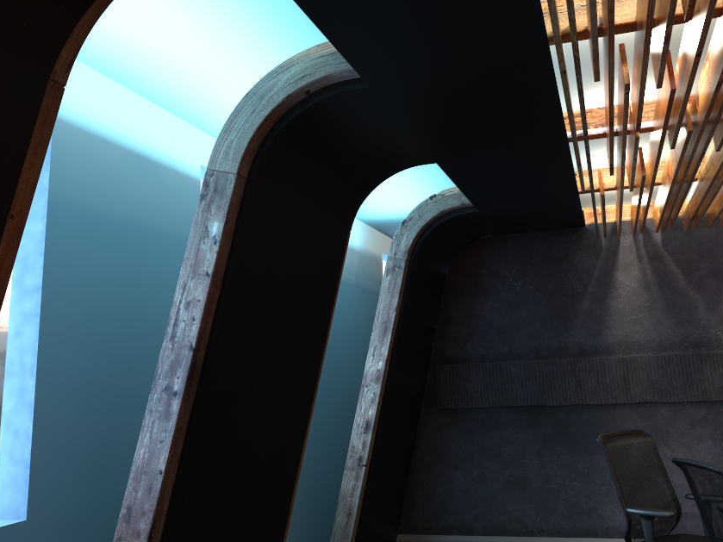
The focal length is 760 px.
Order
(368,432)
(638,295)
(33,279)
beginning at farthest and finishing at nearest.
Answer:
(638,295) > (368,432) > (33,279)

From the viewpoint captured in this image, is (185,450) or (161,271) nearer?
(185,450)

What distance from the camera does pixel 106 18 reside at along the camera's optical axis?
3876 mm

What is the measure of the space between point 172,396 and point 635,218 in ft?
15.5

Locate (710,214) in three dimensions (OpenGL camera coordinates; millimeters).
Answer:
(3314, 535, -7201)

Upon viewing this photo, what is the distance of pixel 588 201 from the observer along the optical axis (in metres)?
9.04

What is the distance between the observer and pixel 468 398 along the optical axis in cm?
813

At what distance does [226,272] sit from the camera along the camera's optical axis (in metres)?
3.75

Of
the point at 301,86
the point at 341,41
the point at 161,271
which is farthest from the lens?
the point at 161,271

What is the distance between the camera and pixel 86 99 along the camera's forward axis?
445 cm

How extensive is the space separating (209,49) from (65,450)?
2.35 meters

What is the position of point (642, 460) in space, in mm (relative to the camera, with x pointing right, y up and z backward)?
(1880, -1252, -5297)

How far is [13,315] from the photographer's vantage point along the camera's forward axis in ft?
13.4

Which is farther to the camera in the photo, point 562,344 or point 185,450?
point 562,344

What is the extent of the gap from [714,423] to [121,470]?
18.1ft

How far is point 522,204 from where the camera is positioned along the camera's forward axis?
6547 millimetres

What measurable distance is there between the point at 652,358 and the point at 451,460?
7.46ft

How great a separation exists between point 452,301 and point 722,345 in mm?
2650

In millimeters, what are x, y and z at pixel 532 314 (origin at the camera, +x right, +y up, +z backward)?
(1787, -446, -8034)

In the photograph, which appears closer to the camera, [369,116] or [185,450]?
[185,450]

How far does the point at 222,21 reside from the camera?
3979 mm

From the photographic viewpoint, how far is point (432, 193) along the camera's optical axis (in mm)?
8272

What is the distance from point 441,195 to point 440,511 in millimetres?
3385
